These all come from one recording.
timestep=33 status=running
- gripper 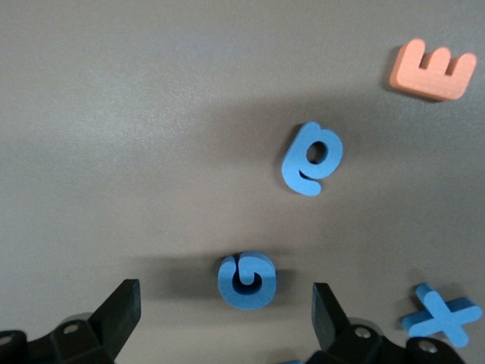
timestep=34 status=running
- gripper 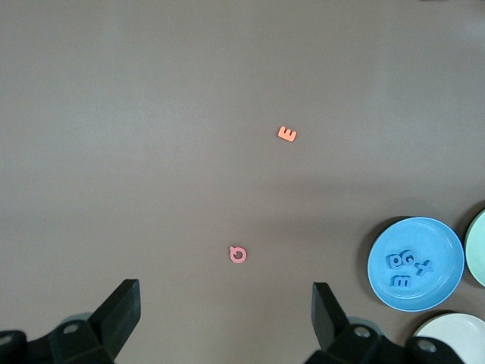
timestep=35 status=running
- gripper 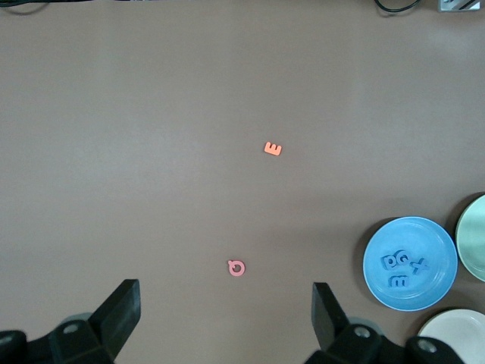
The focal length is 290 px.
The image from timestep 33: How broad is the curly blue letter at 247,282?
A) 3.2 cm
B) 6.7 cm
A
